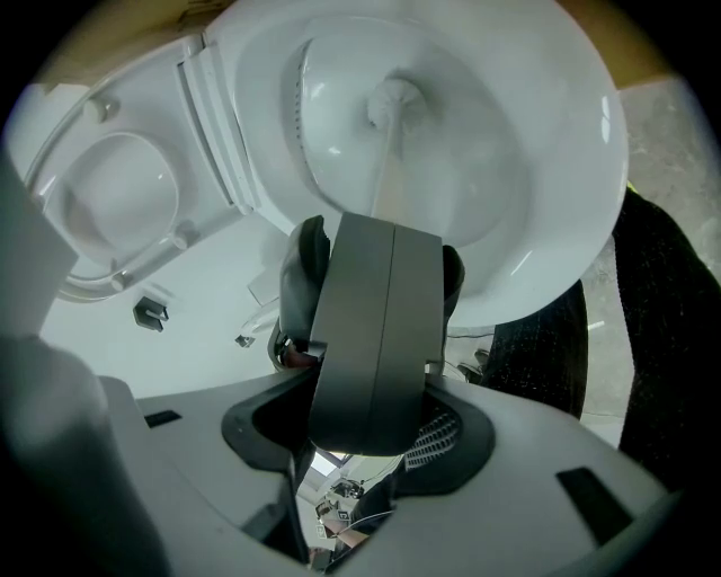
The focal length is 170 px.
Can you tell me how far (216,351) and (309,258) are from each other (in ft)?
6.629

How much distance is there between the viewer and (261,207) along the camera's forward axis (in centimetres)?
33.1

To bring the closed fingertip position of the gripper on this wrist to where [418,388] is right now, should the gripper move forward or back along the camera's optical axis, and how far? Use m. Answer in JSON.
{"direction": "back", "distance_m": 0.028}

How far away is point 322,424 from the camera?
6.9 cm

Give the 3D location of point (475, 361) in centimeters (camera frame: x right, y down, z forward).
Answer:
(74.6, 47.8, 95.0)

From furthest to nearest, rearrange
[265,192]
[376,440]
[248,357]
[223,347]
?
[248,357] > [223,347] > [265,192] > [376,440]

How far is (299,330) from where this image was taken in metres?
0.087

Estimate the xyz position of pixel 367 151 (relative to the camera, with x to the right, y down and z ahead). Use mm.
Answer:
(13, -308, 325)

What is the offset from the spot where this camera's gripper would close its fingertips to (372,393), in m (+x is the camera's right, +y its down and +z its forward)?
(0.012, -0.001, -0.031)

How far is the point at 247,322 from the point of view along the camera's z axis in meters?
0.931

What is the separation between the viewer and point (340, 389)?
2.98 inches

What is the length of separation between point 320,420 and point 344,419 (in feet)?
0.038

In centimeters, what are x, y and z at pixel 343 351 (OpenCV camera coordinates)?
(-0.9, 3.1, 8.2)

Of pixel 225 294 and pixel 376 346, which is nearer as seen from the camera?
pixel 376 346

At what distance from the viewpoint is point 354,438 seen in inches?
2.66

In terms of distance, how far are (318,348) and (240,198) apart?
1.335ft

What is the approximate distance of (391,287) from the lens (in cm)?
9.5

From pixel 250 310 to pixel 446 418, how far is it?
1.752 meters

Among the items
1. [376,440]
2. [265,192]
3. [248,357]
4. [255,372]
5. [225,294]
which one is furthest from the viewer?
[255,372]

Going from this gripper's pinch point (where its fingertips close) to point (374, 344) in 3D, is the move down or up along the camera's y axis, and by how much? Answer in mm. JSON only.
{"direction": "up", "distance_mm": 24}

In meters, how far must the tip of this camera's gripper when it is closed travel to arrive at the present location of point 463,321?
0.119

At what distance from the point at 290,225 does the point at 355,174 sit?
17.8 centimetres

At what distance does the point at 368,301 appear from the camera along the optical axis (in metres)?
0.092

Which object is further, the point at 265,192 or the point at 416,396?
the point at 265,192

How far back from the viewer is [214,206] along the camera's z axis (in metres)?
0.298

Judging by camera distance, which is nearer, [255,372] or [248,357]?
[248,357]

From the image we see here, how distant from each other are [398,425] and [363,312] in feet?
0.200
